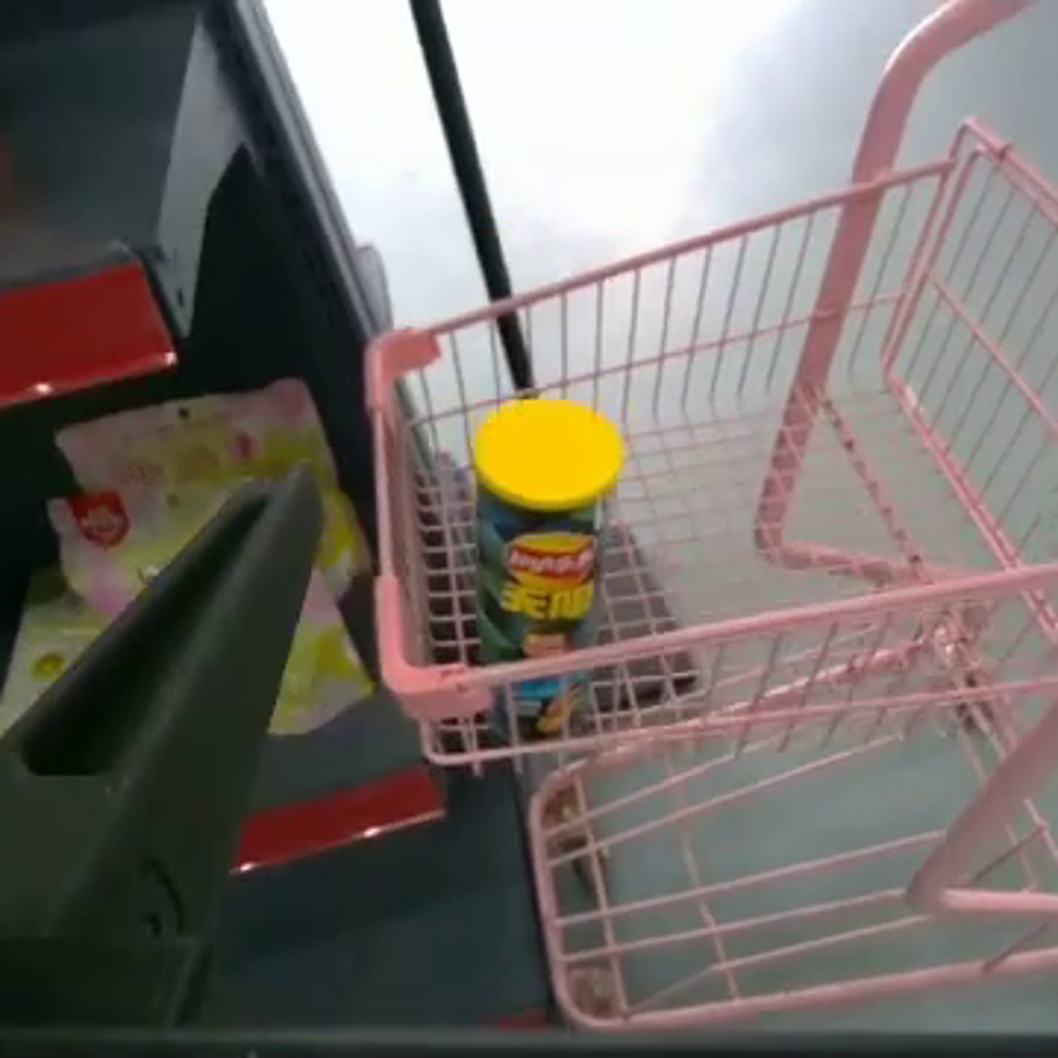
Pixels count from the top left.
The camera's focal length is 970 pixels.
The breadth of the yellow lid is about 0.066 metres.
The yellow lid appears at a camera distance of 0.439 metres.
